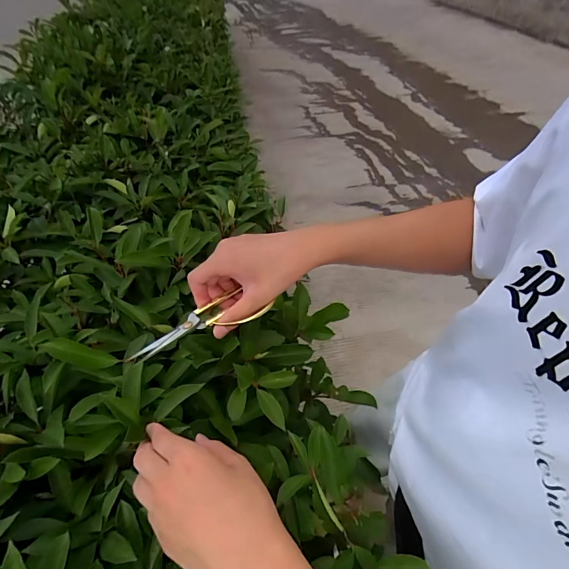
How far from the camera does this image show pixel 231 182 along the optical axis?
818mm

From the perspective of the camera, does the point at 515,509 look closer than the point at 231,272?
Yes

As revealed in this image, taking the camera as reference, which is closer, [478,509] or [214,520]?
[214,520]

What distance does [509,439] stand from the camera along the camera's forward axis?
10.48 inches

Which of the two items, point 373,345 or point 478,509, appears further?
point 373,345

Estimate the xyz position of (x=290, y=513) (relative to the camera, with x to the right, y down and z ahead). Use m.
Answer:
(0.006, 0.223, 0.350)

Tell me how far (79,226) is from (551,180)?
2.435ft

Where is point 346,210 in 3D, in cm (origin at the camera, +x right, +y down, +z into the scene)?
(46.3, -54.9, 267.0)

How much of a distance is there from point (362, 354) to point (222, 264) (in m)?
1.54

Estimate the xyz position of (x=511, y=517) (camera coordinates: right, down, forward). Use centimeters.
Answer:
(16.0, 16.4, 25.3)

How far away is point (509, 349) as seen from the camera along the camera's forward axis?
0.28 metres

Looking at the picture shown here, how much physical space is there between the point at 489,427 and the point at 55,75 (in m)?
1.42

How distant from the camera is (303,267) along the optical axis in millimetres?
384

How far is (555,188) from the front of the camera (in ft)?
0.88

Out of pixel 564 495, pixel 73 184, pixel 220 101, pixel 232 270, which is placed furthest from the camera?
pixel 220 101

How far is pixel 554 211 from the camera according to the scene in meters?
0.26

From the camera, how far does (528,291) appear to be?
0.26 meters

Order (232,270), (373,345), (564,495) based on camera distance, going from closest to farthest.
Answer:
(564,495)
(232,270)
(373,345)

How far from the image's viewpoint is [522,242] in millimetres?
302

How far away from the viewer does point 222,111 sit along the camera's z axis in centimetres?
112.4

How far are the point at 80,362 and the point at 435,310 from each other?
173.3 centimetres

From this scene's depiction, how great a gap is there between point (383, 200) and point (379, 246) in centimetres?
250.8

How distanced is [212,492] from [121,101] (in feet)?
4.24
